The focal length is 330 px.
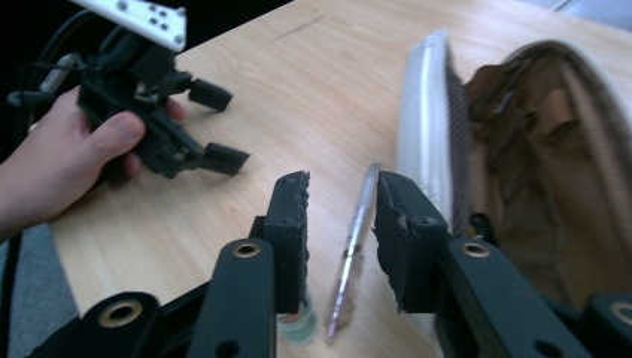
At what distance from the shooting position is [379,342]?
198mm

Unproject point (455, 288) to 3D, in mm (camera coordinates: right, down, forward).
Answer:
(28, 22, 66)

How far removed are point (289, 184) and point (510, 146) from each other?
20.6 centimetres

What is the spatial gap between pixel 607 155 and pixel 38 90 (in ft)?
1.27

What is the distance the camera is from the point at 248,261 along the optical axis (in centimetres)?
6.6

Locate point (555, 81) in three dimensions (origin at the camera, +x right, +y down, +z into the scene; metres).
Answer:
(0.148, -0.060, 0.198)

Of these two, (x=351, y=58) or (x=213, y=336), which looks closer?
(x=213, y=336)

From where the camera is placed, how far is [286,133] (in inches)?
12.48

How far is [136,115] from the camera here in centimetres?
22.6

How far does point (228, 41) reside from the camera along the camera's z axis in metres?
0.44

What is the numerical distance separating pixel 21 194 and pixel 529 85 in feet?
1.22

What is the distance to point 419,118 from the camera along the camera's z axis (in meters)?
0.17

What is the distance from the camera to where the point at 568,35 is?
381mm

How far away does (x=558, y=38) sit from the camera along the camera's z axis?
14.95 inches

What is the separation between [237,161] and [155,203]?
3.18 inches

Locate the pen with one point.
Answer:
(355, 230)

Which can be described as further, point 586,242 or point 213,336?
point 586,242

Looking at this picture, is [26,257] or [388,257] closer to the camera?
[388,257]

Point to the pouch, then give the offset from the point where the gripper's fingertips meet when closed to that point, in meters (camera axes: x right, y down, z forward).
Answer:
(523,149), offset (0.131, -0.026, 0.104)
